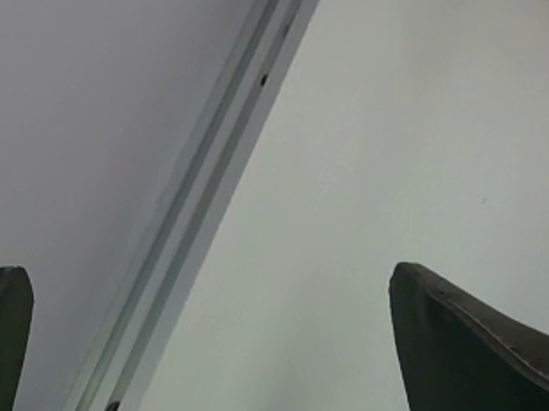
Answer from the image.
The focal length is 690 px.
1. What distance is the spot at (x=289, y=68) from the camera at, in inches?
17.4 in
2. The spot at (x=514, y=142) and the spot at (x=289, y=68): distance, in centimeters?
14.6 cm
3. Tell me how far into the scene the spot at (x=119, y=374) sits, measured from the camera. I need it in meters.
0.390 m
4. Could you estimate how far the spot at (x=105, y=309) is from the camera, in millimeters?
421 mm
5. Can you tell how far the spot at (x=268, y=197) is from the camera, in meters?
0.400 m
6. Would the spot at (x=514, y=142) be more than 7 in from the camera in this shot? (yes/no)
yes
